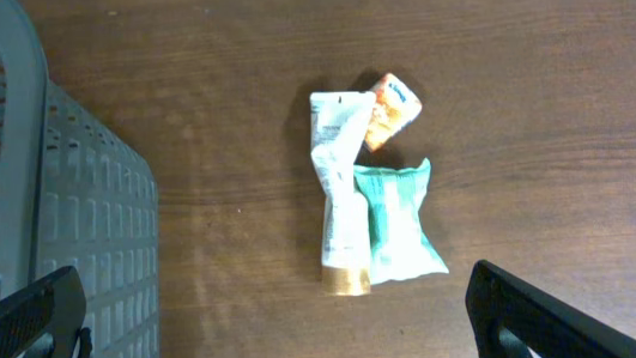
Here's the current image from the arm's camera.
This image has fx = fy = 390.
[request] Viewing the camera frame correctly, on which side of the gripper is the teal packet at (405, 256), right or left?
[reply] Right
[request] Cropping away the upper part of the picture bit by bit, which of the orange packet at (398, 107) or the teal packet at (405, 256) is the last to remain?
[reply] The teal packet
